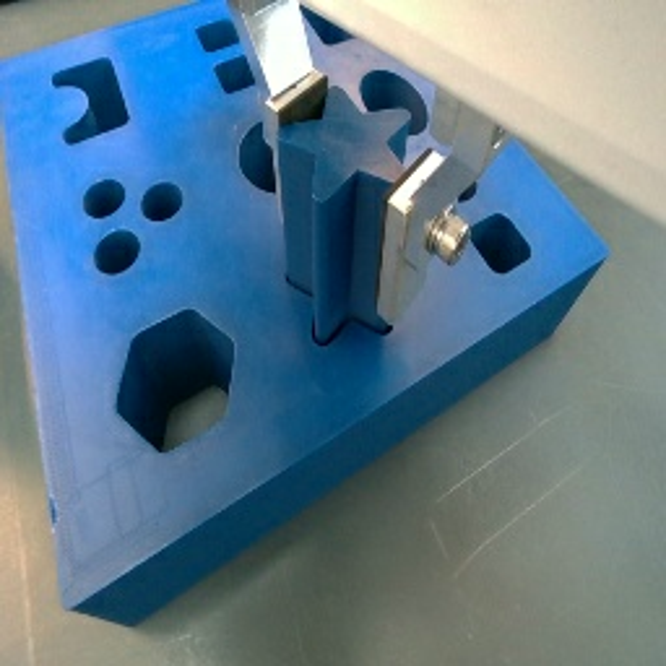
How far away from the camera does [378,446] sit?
0.580ft

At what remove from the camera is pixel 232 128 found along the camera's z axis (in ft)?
0.666

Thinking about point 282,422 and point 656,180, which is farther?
point 282,422

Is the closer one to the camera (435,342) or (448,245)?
(448,245)

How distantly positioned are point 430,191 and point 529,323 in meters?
0.103

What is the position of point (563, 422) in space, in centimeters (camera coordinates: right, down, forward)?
(11.8, 3.4, 20.0)

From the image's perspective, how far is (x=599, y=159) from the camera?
2.58 inches

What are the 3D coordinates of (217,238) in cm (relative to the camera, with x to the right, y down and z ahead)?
(-4.7, -3.1, 17.5)

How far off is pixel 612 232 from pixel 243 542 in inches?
10.10

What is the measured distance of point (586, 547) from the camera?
177 mm

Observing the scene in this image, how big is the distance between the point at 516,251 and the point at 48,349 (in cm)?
19.9

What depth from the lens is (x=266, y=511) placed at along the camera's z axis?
0.500 ft

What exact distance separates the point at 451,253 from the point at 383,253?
1.9 centimetres

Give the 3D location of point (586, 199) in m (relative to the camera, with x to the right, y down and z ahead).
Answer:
(0.171, -0.066, 0.264)

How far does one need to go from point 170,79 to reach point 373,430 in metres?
0.177

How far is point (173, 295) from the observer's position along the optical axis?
16.2 cm

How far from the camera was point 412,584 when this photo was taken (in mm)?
169

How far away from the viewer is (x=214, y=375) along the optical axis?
19.3cm

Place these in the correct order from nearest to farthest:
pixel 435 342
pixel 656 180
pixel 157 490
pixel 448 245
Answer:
pixel 656 180 < pixel 448 245 < pixel 157 490 < pixel 435 342

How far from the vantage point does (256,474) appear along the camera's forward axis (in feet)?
0.442

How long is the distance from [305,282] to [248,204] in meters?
0.046

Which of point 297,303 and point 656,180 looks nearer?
point 656,180

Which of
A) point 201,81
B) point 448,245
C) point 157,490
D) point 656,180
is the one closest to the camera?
point 656,180
